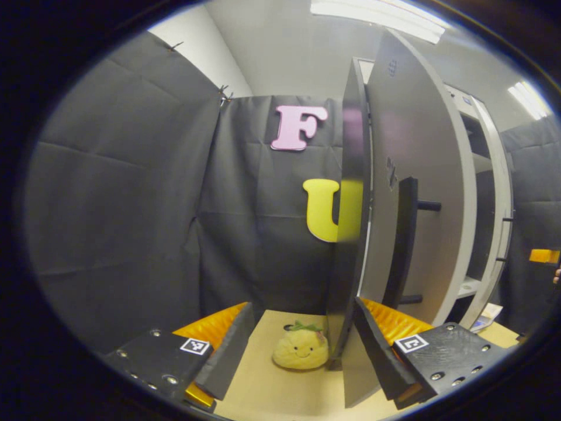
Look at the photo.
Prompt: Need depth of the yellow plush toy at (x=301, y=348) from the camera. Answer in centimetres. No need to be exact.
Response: about 41 centimeters

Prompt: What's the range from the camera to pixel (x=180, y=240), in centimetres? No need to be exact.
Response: about 82 centimeters

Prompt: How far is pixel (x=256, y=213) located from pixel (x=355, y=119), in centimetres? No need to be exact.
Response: about 71 centimeters

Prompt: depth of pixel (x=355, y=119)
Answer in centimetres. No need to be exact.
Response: about 41 centimeters

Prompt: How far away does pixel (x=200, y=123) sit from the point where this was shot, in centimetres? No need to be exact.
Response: about 92 centimeters

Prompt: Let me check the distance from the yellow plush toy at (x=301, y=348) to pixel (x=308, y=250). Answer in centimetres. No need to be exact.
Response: about 57 centimeters

